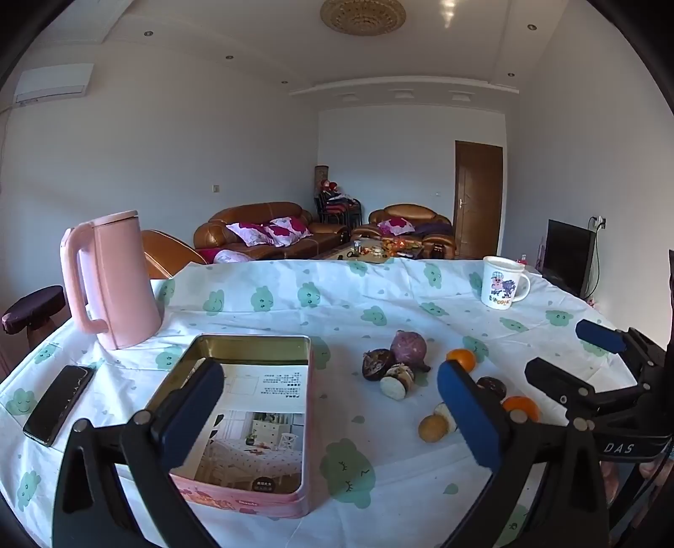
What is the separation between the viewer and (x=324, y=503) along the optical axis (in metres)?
0.148

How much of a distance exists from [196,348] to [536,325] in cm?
58.9

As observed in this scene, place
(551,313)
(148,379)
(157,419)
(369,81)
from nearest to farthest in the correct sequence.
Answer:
(157,419) < (148,379) < (551,313) < (369,81)

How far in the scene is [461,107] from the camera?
325.5 cm

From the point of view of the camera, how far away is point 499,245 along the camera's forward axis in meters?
3.766

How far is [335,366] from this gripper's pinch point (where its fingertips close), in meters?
0.201

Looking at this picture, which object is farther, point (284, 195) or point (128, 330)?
point (284, 195)

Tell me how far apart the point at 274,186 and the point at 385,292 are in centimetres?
363.7

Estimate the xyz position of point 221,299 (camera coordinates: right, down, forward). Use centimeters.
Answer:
(-21.2, 2.0, 47.4)

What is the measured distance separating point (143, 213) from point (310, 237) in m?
2.070

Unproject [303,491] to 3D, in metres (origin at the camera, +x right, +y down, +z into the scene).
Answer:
(-0.017, 0.129, 0.126)

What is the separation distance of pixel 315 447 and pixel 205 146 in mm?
3151

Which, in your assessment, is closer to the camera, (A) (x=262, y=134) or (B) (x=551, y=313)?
(B) (x=551, y=313)

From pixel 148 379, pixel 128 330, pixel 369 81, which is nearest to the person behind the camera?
pixel 148 379

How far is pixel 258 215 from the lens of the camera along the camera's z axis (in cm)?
306.2

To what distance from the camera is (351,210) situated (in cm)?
427.1

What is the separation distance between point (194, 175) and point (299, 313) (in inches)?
106.83

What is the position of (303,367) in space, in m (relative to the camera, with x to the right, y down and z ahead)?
(-0.033, 0.099, 0.311)

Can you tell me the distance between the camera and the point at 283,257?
2.536 m

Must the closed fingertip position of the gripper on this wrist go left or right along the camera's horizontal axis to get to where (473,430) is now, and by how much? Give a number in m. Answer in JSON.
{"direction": "right", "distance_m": 0.051}

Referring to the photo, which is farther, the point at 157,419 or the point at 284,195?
the point at 284,195

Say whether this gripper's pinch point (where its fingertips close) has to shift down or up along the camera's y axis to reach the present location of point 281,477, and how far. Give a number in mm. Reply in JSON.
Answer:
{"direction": "down", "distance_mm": 122}

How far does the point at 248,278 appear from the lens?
1.684 ft

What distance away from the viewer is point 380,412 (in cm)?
24.4

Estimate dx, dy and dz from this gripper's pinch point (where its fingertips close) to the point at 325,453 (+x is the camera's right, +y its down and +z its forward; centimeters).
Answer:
(-0.4, 11.2, 6.6)

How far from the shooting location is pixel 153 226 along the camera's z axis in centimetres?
205.1

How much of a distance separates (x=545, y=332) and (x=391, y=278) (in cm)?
34.9
